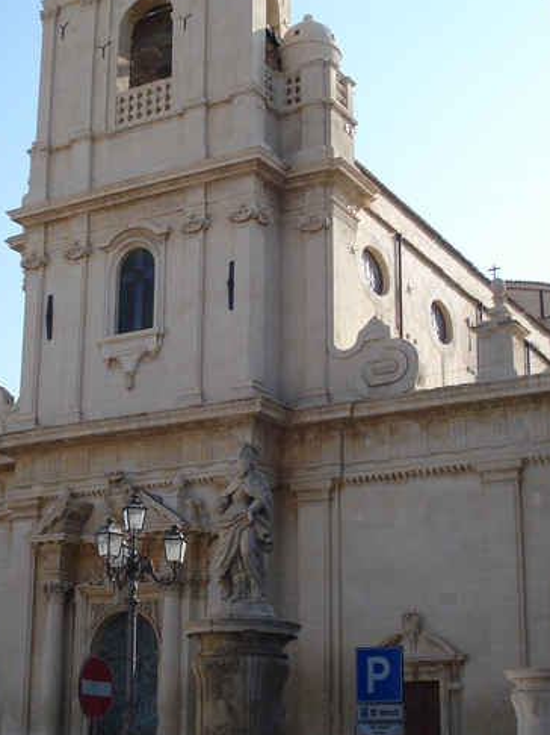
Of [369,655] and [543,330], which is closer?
[369,655]

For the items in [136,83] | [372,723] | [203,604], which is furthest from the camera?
[136,83]

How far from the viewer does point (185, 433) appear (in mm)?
27793

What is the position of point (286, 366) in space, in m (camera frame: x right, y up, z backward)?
(0.24, 0.02, -28.79)

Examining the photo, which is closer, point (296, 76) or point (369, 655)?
point (369, 655)

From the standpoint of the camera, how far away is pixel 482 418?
2584 cm

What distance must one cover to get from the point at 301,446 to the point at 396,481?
88.8 inches

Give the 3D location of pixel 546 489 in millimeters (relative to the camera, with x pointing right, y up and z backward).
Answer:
(5066, -2274, -24948)

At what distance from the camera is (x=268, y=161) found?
28942mm

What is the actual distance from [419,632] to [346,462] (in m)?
3.77

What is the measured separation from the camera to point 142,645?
28114 millimetres

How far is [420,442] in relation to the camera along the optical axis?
26449mm

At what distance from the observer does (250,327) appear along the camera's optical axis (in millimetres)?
27922

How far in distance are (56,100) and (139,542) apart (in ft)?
38.6

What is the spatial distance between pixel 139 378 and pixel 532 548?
9506 mm

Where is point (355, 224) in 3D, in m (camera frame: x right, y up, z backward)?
(1.84, 3.26, -30.25)

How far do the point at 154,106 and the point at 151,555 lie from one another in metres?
10.7

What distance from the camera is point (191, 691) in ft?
86.0

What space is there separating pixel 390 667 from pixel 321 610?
14.5 meters

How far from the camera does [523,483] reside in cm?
2521

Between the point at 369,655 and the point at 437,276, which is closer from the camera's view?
the point at 369,655

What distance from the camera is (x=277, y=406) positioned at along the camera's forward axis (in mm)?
27201

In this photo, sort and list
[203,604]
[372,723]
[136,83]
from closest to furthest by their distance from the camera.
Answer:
1. [372,723]
2. [203,604]
3. [136,83]
